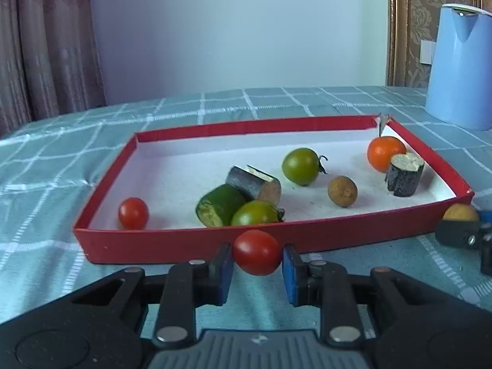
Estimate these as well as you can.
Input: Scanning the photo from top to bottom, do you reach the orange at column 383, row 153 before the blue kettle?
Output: No.
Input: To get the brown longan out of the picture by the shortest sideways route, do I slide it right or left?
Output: Right.
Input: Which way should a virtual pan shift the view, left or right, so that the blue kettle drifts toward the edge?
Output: Left.
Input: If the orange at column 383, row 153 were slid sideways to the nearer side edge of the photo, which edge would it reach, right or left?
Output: Right.
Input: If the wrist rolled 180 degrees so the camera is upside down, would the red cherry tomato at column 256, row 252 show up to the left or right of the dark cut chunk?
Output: Right.
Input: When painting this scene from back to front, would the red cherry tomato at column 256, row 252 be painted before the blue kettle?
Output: No.
